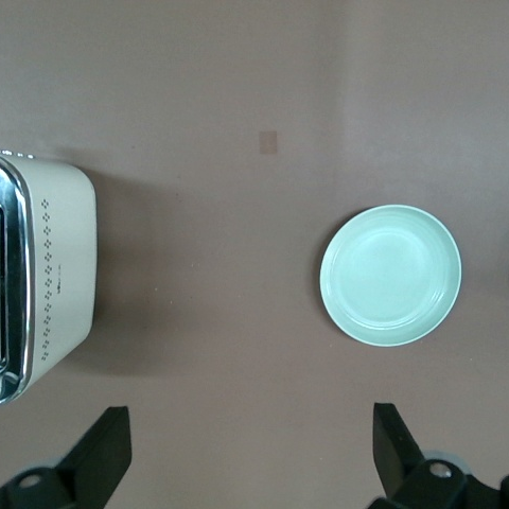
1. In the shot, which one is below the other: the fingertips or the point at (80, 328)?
the fingertips
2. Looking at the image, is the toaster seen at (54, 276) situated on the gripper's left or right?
left
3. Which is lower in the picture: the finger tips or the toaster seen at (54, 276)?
the finger tips
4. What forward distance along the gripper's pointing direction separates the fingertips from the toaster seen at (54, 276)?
26.0 centimeters
